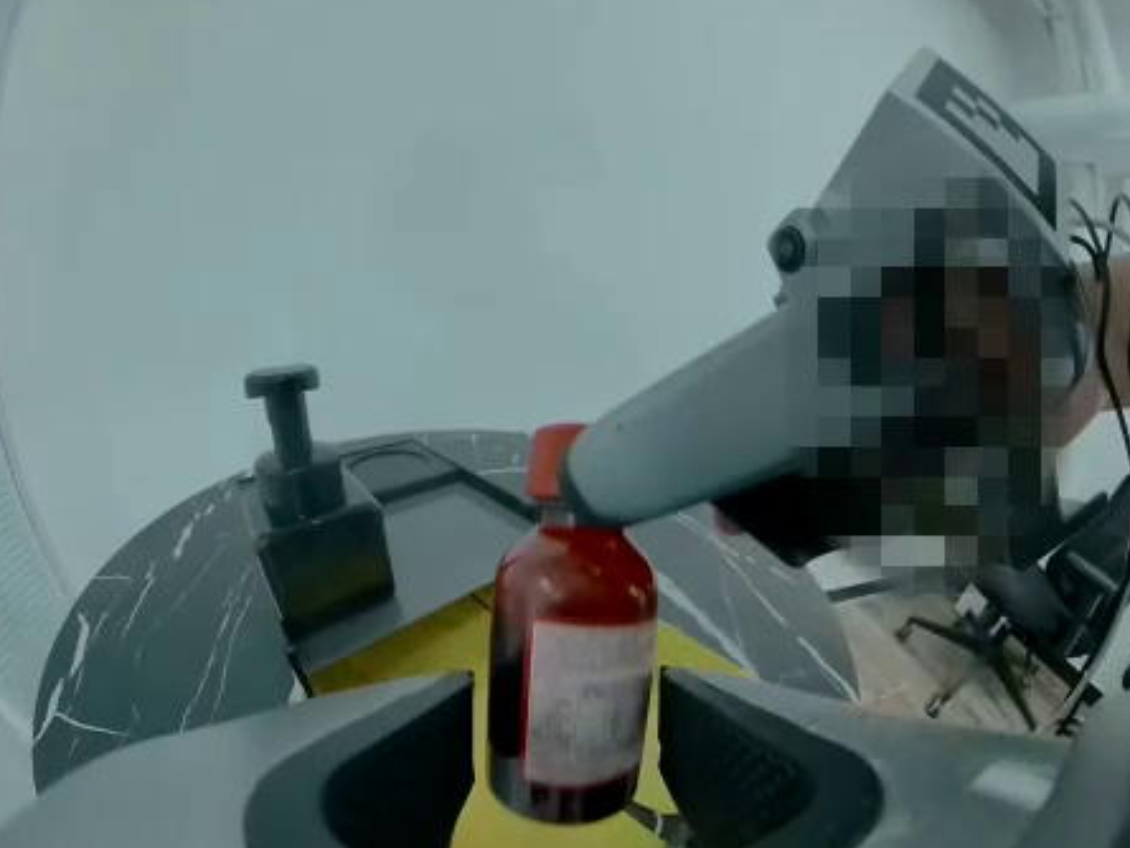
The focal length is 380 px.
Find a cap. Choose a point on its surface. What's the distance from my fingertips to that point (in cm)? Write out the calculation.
Where the fingertips would meet: at (601, 650), depth ≈ 11.0 cm
Cap: at (552, 440), depth ≈ 9.6 cm
Forward = object depth − fingertip depth = 9.6 − 11.0 = -1.4 cm
Right of the fingertips ≈ -1.4 cm
Down from the fingertips ≈ -6.2 cm
Straight-line distance = √(forward² + right² + down²) = √((-1.4)² + (-1.4)² + (-6.2)²) = 6.5 cm
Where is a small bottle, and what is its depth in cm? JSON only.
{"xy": [572, 608], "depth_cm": 9.9}
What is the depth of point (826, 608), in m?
0.33
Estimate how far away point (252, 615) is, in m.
0.25
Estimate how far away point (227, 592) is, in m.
0.27
